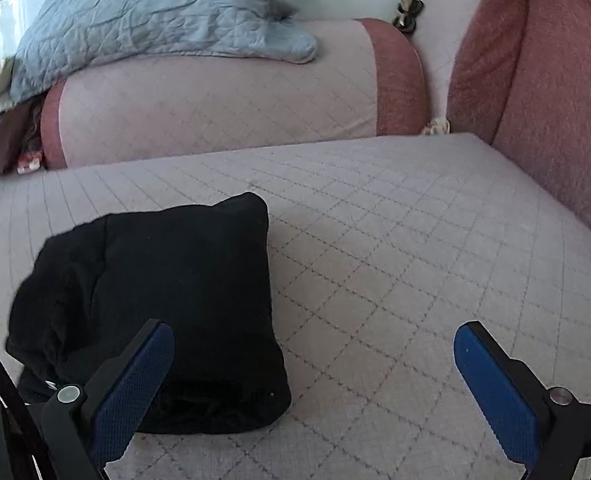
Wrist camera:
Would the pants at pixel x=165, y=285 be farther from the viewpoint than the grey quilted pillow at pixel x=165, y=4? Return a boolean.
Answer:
False
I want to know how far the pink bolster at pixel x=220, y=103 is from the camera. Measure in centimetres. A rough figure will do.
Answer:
54 cm.
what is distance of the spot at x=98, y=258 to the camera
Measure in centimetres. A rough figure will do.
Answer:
22 cm.
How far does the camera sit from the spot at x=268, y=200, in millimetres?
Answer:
383 mm.
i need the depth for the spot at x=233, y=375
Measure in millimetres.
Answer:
148 mm.
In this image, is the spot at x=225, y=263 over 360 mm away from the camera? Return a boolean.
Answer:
False
